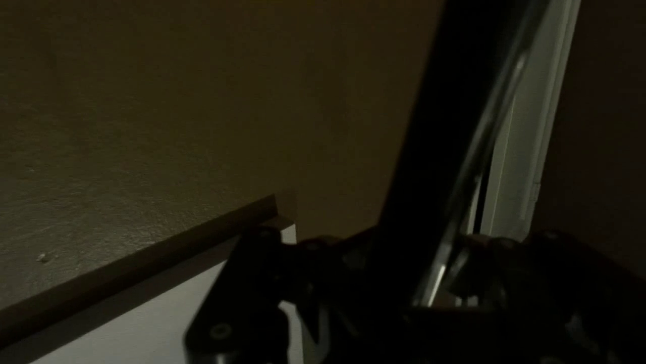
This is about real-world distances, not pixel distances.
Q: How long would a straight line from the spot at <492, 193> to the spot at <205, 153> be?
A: 108.4cm
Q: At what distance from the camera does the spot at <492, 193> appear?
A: 126.1cm
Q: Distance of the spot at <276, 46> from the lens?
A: 47.7cm
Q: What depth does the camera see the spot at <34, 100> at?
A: 31.4cm
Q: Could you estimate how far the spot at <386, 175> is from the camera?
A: 78.2cm
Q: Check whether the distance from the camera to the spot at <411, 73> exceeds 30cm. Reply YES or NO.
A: YES
